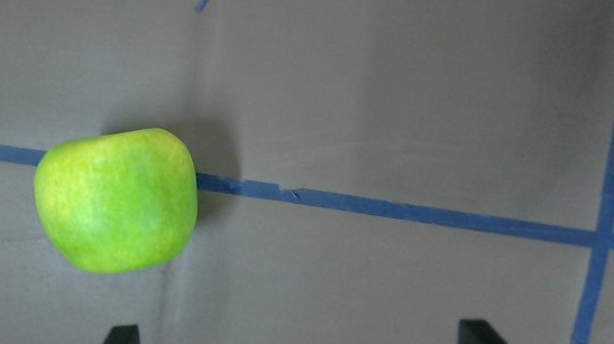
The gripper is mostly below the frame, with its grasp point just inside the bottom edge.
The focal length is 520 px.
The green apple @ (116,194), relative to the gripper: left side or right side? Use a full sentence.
The side of the gripper that the green apple @ (116,194) is on is the left.
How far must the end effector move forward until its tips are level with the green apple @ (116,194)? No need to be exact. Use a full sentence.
Only counting the approach direction, the green apple @ (116,194) is forward of the fingertip plane by 10 centimeters.
